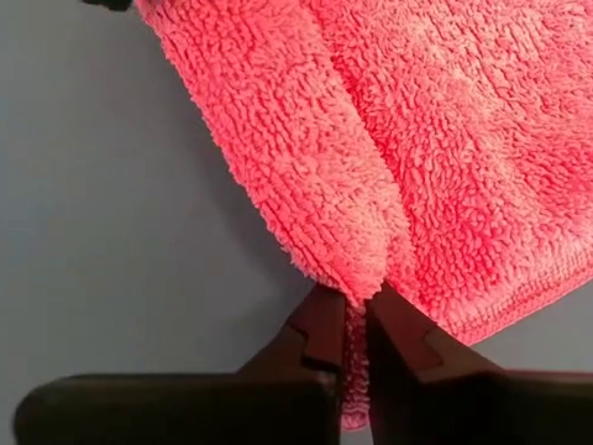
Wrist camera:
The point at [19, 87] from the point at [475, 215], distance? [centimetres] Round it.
13 centimeters
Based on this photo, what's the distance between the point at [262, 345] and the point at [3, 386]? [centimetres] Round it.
7 centimeters
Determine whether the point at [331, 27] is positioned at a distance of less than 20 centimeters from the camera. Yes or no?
yes
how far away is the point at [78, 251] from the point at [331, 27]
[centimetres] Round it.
10 centimeters
